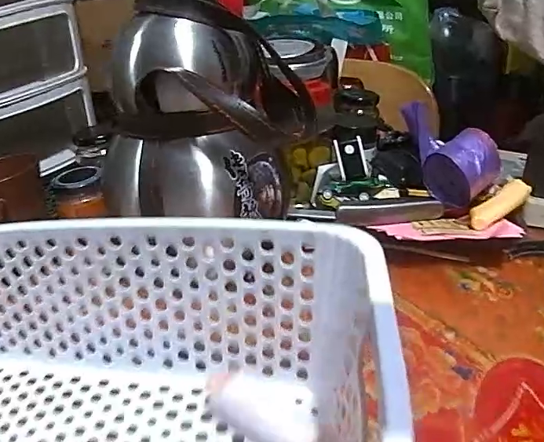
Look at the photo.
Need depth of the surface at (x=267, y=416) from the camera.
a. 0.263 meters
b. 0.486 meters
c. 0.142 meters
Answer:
a.
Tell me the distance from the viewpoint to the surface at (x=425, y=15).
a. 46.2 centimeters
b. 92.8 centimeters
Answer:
b.
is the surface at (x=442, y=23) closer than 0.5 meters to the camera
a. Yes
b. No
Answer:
b.
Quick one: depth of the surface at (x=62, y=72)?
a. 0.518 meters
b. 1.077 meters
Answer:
a.
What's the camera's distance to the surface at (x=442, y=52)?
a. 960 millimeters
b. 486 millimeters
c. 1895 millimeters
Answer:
a.
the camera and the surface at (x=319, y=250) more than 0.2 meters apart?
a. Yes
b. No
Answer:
a.
